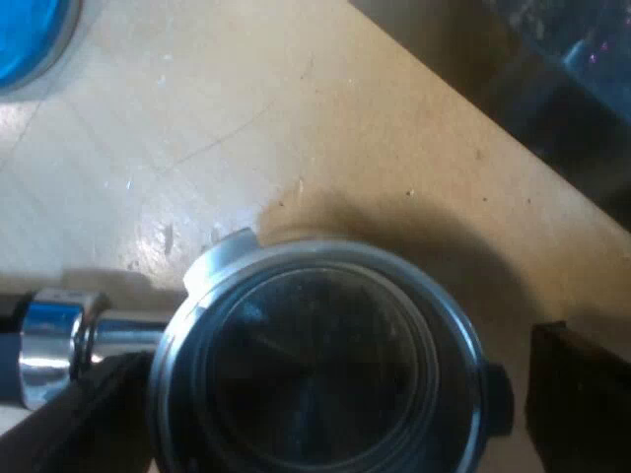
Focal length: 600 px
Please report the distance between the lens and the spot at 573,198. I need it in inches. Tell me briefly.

Maybe 5.4 inches.

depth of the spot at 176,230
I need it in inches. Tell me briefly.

Close to 5.6 inches.

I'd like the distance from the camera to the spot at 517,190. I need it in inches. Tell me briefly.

Around 5.4 inches.

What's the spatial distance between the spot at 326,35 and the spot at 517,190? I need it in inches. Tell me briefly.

roughly 2.2 inches

